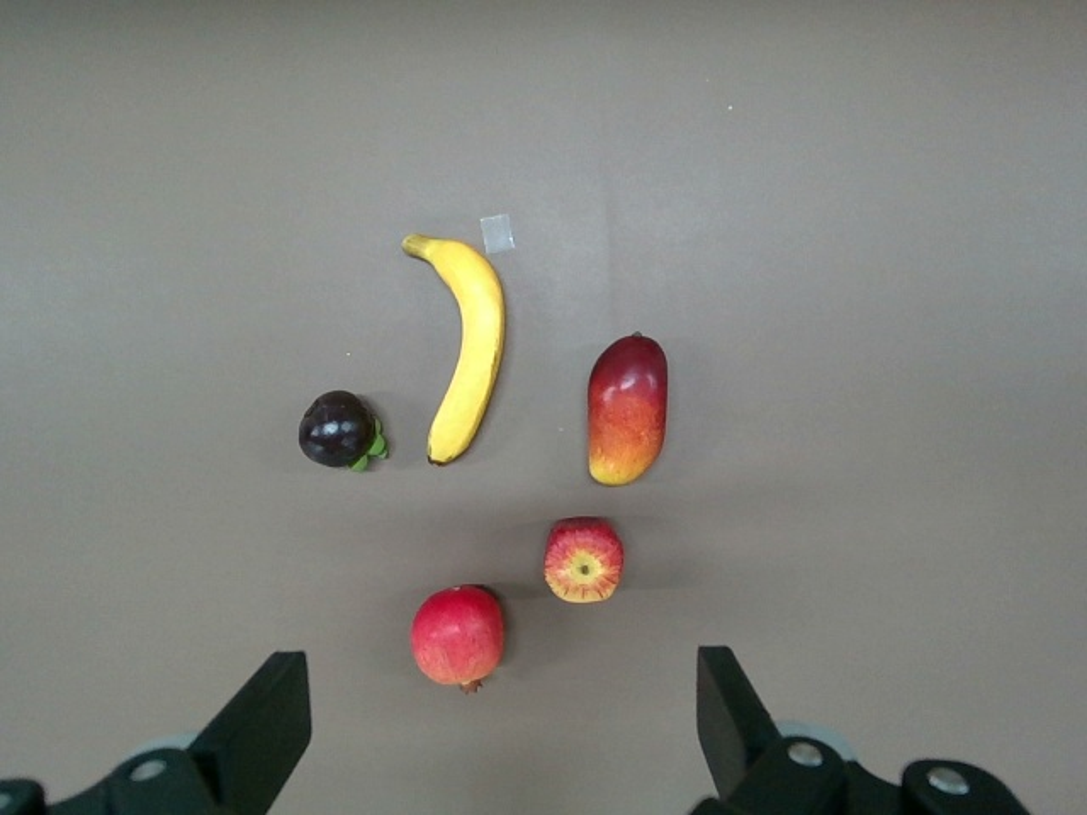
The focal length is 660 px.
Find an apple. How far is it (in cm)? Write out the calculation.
Pixel: (583, 556)
Edges: (583, 517), (583, 601)
Size in the image = 601 - 517 = 84 px
Physical size ~ 6.6 cm
Distance = focal length * physical size / size in the image = 660 * 6.6 / 84 = 51.9 cm
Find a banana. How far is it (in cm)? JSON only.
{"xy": [459, 264], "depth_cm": 52.5}
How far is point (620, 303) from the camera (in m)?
0.551
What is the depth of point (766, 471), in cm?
56.0
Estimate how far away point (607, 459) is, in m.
0.518
